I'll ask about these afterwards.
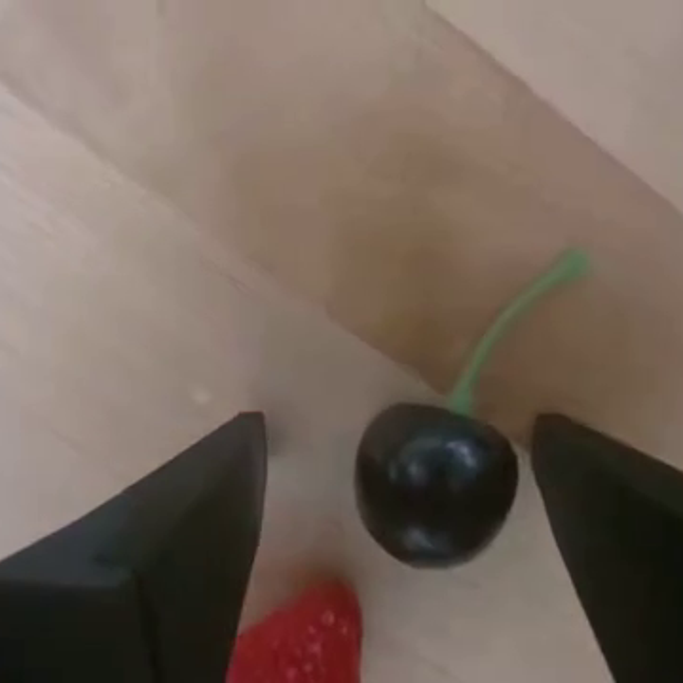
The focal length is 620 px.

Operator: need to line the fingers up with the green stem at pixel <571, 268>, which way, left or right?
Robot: Right.
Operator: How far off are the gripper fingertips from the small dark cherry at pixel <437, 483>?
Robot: 13mm.
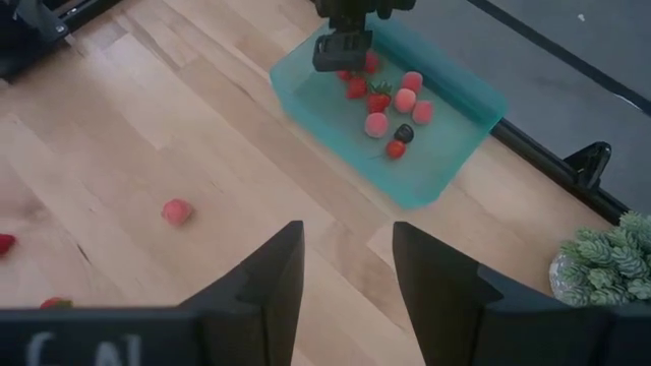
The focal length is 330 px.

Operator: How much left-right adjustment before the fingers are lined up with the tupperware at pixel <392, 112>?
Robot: Right by 82mm.
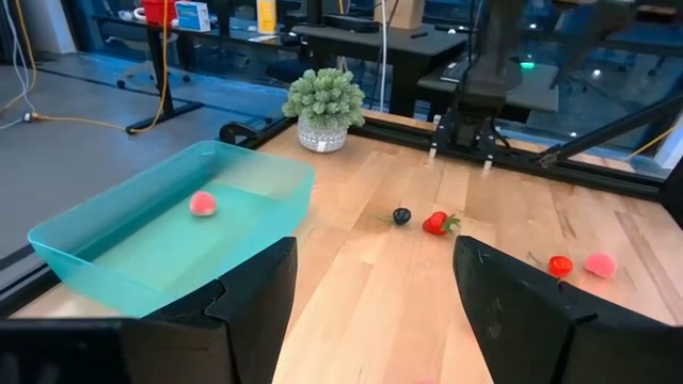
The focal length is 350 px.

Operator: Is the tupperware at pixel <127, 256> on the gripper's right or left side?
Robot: Left.
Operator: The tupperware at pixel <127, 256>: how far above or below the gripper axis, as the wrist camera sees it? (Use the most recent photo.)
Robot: Down by 141mm.
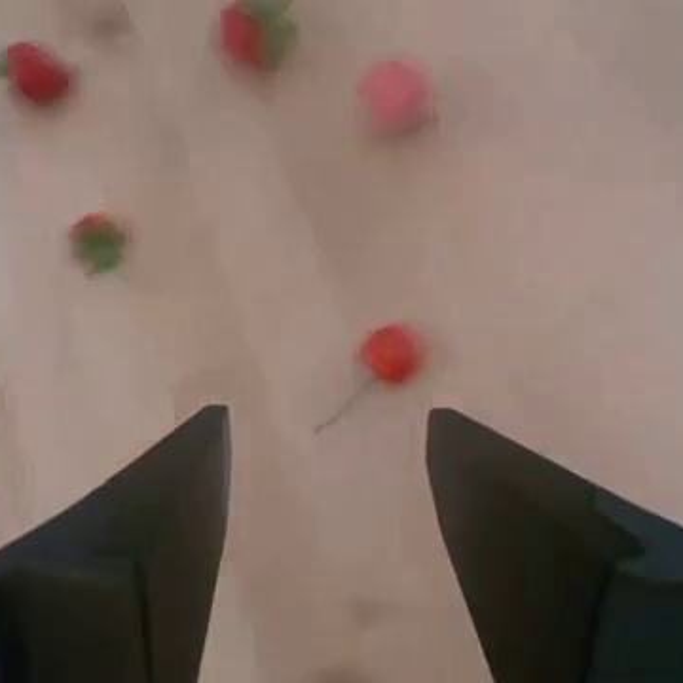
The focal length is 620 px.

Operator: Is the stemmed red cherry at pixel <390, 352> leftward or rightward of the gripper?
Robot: Right.
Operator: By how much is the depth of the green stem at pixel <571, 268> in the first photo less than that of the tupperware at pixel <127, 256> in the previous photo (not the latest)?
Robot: 281mm.
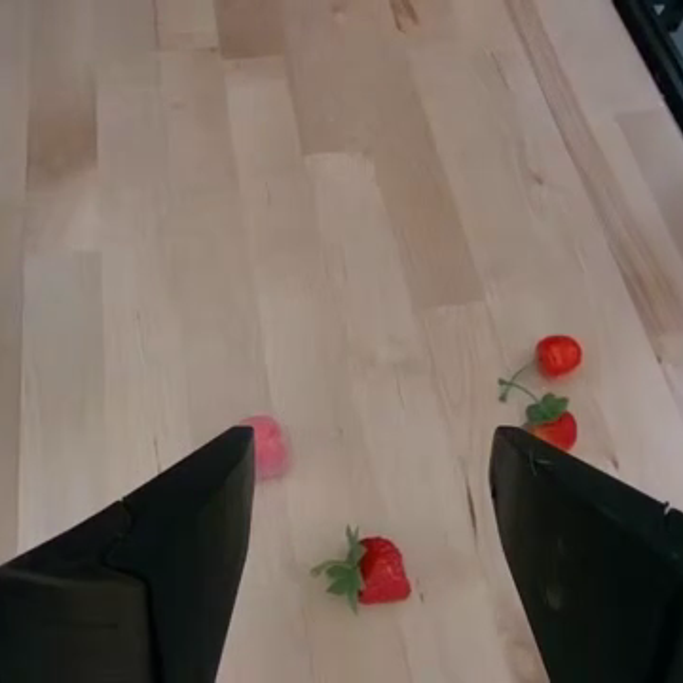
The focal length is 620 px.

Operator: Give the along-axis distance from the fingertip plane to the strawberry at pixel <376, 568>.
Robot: 145mm.
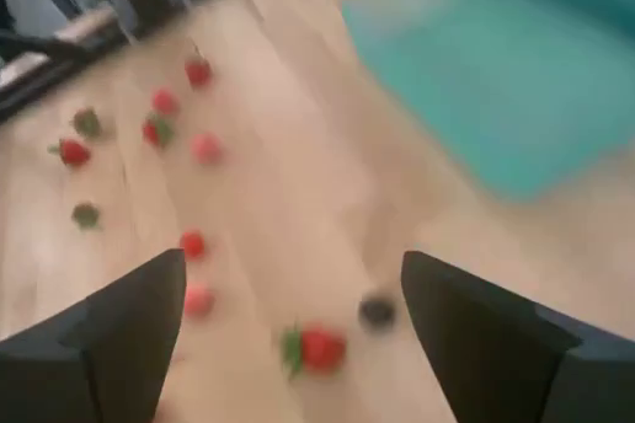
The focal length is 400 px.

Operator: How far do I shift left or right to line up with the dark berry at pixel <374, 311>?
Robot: Right by 69mm.
